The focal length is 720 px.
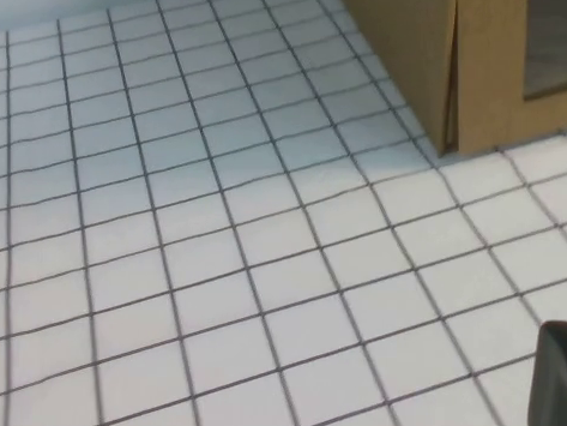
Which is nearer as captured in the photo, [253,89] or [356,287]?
[356,287]

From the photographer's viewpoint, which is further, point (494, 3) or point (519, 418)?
point (494, 3)

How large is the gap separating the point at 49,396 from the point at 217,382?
9.1 centimetres

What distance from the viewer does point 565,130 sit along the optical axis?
20.05 inches

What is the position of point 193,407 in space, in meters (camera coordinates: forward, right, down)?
(0.382, -0.047, 0.102)

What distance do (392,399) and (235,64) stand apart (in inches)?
13.68

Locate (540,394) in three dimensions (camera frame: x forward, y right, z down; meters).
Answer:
(0.108, 0.039, 0.027)

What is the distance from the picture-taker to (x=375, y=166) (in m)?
0.51

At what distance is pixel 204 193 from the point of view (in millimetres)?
506

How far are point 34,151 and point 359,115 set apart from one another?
0.812 feet

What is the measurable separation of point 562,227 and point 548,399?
1.212 feet

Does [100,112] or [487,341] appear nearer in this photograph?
[487,341]

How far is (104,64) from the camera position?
644 mm

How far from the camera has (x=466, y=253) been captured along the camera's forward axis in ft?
1.44

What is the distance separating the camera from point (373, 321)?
0.41 meters

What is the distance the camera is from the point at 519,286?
416 millimetres

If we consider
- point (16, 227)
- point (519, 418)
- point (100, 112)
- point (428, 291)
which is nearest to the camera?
point (519, 418)

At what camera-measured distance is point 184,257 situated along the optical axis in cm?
46.3

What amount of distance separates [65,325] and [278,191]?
0.533ft

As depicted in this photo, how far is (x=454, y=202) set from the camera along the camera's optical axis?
47.2cm

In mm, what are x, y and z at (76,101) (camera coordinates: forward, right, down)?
(606, -169, -91)

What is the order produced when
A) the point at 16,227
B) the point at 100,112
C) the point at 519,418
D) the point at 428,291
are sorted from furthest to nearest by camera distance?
the point at 100,112 > the point at 16,227 > the point at 428,291 > the point at 519,418

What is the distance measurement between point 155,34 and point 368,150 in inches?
10.37
